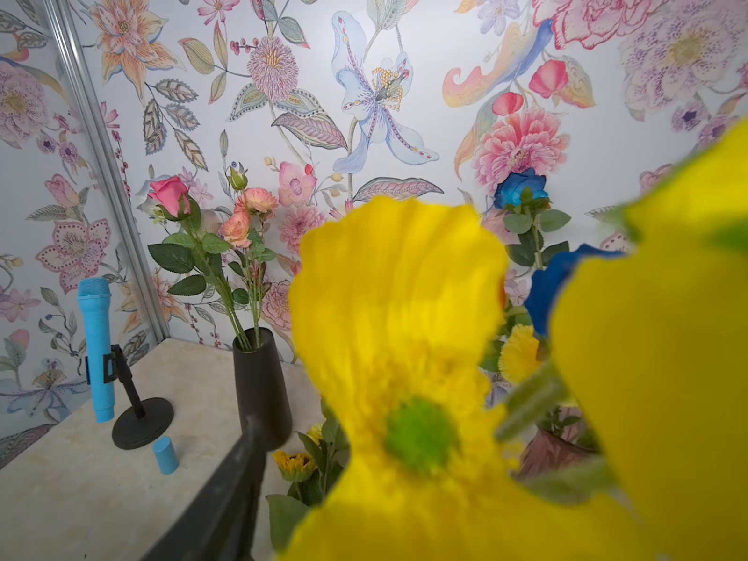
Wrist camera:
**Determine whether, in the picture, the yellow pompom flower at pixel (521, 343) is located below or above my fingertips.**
Above.

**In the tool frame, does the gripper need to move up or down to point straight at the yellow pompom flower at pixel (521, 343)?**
Down.

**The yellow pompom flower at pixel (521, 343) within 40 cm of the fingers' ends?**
Yes.

